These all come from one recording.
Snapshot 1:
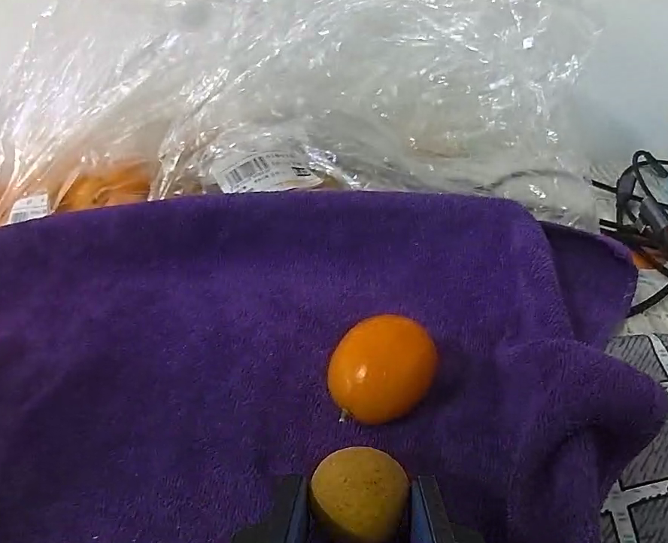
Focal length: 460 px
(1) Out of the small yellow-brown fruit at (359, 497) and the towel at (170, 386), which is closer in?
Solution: The small yellow-brown fruit, by the look of it.
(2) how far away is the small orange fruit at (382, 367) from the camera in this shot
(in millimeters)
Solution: The small orange fruit at (382, 367) sits about 132 mm away.
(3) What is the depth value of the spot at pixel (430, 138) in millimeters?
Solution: The depth is 275 mm.
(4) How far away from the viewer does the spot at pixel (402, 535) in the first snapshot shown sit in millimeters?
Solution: Around 109 mm.
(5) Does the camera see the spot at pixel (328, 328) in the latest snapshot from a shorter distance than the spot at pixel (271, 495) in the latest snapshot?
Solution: nope
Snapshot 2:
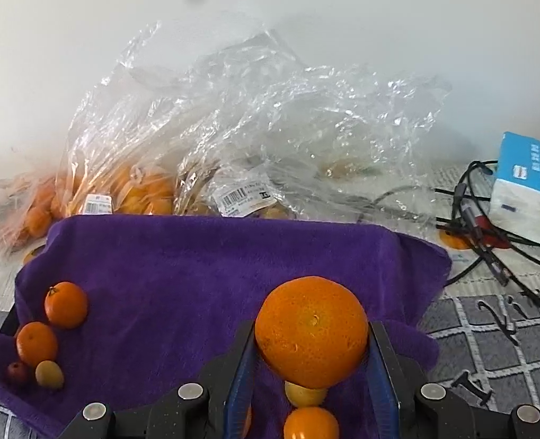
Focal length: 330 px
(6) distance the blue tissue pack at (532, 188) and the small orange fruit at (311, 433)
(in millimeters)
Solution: Just about 279 mm.
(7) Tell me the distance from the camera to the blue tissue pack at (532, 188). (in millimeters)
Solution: The camera is 230 mm from the blue tissue pack at (532, 188).
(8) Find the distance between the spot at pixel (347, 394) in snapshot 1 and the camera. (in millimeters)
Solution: About 136 mm.
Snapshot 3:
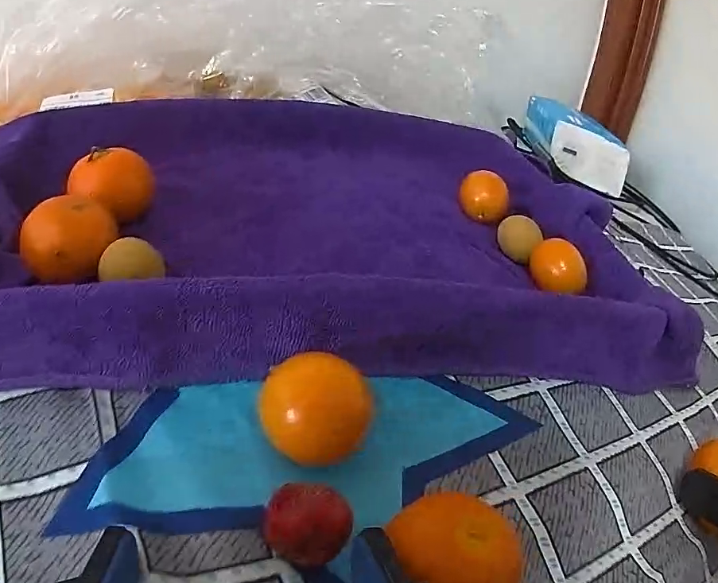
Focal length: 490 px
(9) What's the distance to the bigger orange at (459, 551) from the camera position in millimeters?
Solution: About 103 mm from the camera.
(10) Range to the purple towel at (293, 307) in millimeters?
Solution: 152 mm.
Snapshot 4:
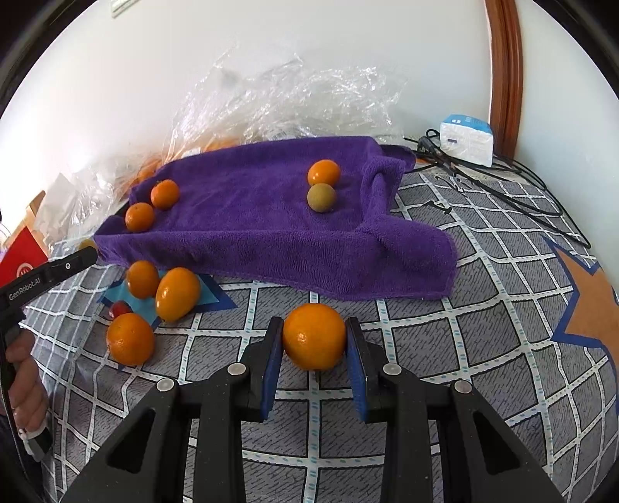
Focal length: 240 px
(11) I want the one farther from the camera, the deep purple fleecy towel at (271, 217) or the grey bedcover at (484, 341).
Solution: The farther one is the deep purple fleecy towel.
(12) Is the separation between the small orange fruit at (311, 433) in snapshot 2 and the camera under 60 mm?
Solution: nope
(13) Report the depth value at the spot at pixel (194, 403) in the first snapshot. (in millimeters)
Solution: I'd estimate 156 mm.
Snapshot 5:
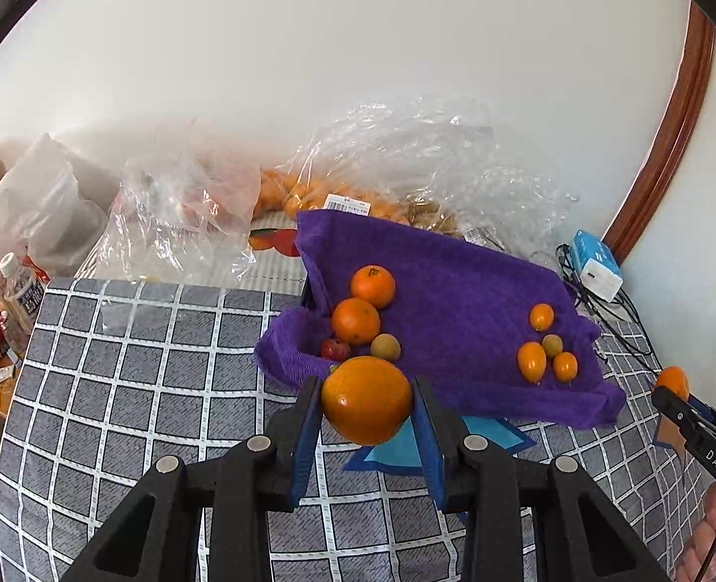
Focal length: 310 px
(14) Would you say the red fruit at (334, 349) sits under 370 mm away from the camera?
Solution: yep
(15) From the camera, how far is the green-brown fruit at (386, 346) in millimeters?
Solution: 246 mm from the camera.
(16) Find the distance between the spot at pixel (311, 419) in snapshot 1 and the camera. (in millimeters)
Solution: 145 mm, roughly.
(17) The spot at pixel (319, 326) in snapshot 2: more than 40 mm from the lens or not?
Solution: yep
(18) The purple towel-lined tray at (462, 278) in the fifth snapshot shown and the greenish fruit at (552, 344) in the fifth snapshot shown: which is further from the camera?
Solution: The purple towel-lined tray is further.
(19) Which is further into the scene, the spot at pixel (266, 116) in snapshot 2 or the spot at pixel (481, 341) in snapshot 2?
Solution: I'd go with the spot at pixel (266, 116) in snapshot 2.
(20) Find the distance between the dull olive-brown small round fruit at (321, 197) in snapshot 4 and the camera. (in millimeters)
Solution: 201 mm from the camera.
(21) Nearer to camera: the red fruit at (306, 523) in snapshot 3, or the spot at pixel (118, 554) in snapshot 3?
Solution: The spot at pixel (118, 554) in snapshot 3 is closest.
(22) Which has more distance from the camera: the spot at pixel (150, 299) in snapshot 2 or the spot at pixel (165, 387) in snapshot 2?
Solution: Farther: the spot at pixel (150, 299) in snapshot 2
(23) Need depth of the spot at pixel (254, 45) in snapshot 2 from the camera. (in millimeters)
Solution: Roughly 316 mm.
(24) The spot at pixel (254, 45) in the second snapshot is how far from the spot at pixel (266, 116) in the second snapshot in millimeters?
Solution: roughly 86 mm
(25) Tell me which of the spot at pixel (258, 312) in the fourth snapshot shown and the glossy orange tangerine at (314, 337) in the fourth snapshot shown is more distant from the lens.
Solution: The spot at pixel (258, 312) in the fourth snapshot shown sits farther back.
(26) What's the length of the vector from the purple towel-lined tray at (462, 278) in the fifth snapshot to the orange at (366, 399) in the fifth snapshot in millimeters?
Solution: Just about 300 mm.
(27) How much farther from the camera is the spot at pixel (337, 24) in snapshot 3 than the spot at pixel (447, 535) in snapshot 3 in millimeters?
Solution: Something like 273 mm.
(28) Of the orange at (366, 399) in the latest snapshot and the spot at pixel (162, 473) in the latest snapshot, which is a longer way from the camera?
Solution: The orange at (366, 399) in the latest snapshot, by depth.
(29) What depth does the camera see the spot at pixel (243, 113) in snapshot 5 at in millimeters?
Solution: 369 mm.
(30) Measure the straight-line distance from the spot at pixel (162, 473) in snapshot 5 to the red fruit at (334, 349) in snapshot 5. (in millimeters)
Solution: Estimated: 179 mm.
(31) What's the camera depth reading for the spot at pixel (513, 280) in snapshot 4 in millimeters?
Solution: 132 mm or so.
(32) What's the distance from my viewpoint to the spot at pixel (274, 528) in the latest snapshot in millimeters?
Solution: Roughly 146 mm from the viewpoint.
